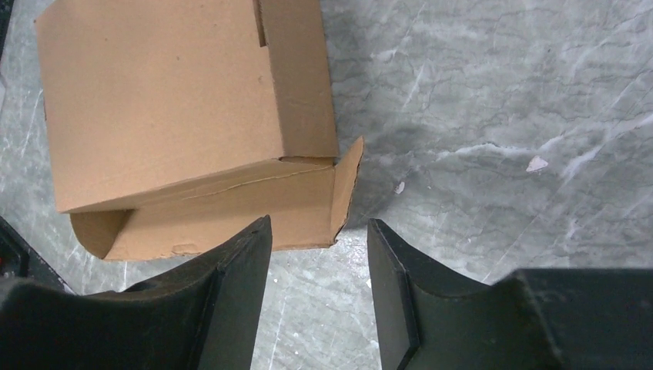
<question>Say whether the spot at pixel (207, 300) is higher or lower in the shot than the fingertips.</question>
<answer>lower</answer>
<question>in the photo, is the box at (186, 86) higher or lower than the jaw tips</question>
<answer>higher</answer>
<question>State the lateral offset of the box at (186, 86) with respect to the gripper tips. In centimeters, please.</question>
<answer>left by 8.6 centimeters</answer>
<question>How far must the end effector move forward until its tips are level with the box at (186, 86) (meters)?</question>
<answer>0.098 meters</answer>
